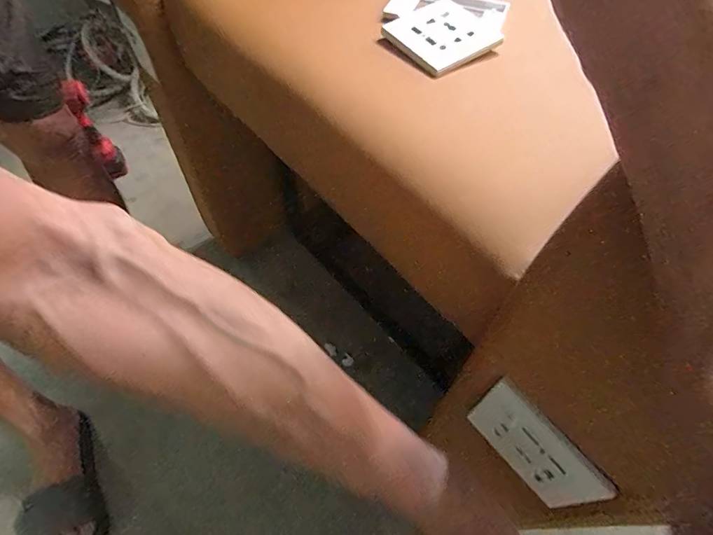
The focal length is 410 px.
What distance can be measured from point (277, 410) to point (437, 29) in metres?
0.380

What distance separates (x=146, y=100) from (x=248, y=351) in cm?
140.5

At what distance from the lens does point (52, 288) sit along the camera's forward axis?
0.190 metres

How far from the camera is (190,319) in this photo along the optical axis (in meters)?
0.213

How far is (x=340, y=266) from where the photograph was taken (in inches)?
25.86

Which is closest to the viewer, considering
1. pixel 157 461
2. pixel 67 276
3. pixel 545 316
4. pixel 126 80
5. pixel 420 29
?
pixel 67 276

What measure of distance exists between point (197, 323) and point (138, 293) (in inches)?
1.27

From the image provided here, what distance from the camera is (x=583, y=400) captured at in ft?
0.767

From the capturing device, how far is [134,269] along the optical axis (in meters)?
0.208

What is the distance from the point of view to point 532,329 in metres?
0.248

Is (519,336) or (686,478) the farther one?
(519,336)

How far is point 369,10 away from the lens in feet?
1.736

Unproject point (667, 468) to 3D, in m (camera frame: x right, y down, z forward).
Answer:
(0.157, 0.101, 0.204)

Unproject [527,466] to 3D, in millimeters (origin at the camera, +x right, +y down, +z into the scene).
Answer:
(124, 144, 295)

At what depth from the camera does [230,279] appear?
248 mm

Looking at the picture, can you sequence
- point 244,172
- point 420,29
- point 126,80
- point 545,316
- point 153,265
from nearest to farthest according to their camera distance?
point 153,265
point 545,316
point 420,29
point 244,172
point 126,80

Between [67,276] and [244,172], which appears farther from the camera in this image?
[244,172]

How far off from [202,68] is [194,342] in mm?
456

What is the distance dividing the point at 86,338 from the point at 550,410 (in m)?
0.261

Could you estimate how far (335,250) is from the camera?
25.90 inches

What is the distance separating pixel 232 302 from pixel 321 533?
58.5 centimetres

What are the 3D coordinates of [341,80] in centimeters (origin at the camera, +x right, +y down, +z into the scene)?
(-1.5, -18.9, 41.0)

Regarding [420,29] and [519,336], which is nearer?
[519,336]
